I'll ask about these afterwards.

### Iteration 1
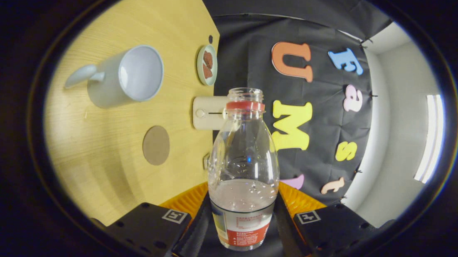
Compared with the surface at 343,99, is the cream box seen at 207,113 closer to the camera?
yes

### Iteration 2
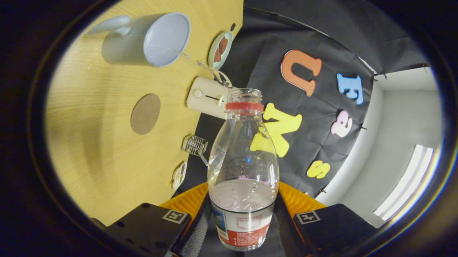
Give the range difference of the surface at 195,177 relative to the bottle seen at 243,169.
85.9 cm behind.
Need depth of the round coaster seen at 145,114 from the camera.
Close to 27.3 cm.
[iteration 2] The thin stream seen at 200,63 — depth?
The camera is 43.7 cm from the thin stream seen at 200,63.

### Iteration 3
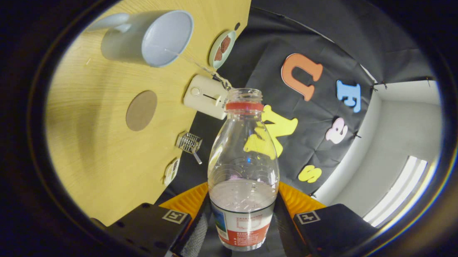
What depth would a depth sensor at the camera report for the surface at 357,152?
Somewhere near 102.9 cm.
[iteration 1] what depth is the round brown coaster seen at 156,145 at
29.4 cm from the camera.
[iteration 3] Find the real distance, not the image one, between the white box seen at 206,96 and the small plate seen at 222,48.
They're about 27.0 cm apart.
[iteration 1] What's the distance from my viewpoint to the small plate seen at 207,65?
It's 53.9 cm away.
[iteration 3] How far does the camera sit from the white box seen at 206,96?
Roughly 42.3 cm from the viewpoint.
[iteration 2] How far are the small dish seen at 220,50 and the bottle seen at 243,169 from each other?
Close to 58.7 cm.
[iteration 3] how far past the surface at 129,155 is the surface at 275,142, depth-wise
Around 60.6 cm deeper.
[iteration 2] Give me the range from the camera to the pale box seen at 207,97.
Somewhere near 43.3 cm.
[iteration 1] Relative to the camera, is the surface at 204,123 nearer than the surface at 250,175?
no
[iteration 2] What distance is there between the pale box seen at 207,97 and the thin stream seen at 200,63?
Close to 16.0 cm.
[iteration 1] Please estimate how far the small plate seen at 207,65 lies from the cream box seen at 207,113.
My estimate is 27.9 cm.
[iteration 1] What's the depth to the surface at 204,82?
The camera is 54.1 cm from the surface at 204,82.
